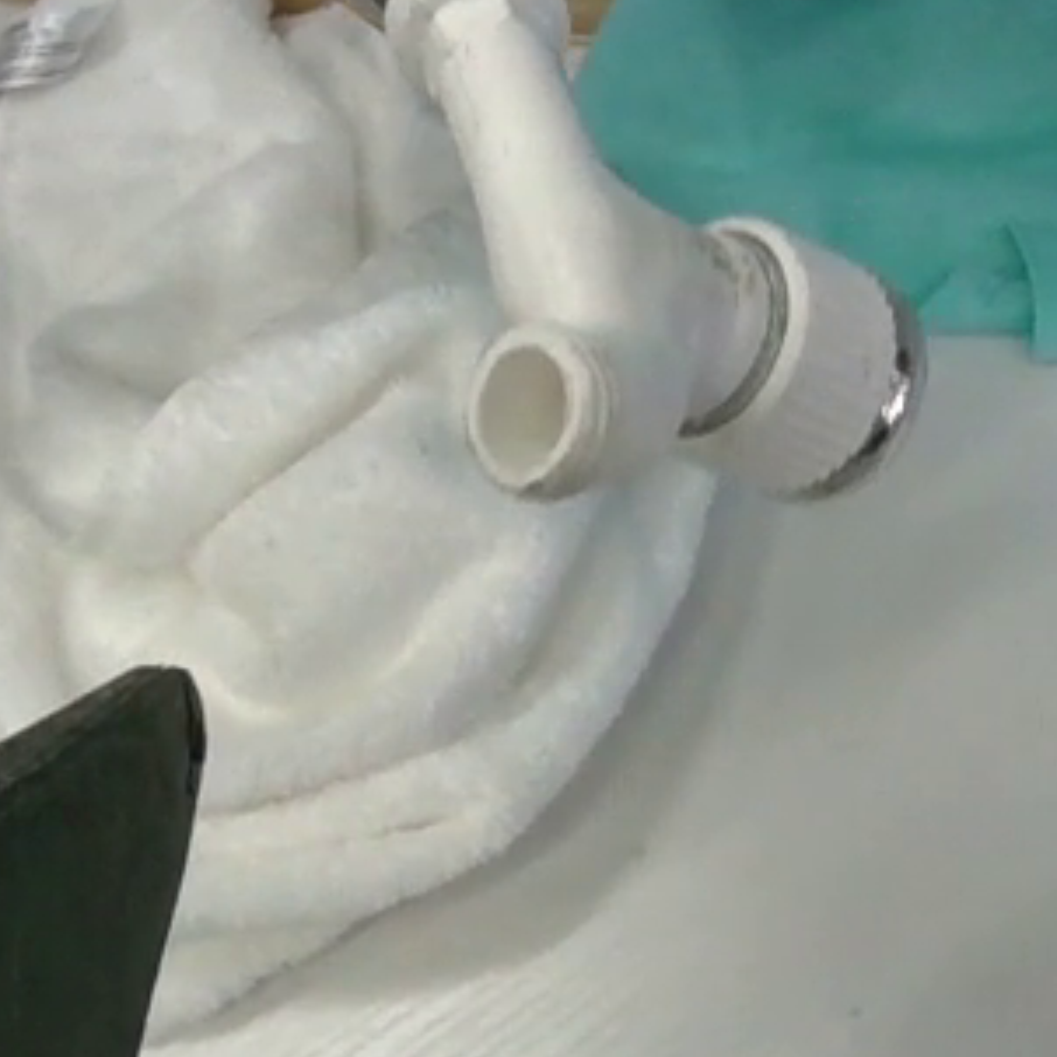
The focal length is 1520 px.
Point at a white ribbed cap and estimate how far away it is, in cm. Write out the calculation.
Position in the image: (820, 421)
Endpoints: (794, 499), (823, 249)
Span in the image = √((823 − 794)² + (499 − 249)²) = 252 px
Actual span ≈ 3.6 cm
Distance = focal length × actual span / span in the image = 1520 × 3.6 / 252 = 21.7 cm
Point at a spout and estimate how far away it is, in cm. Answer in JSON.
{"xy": [719, 344], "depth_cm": 19.5}
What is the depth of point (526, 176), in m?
0.20
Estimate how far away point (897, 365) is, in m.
0.22
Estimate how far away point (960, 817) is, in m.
0.40
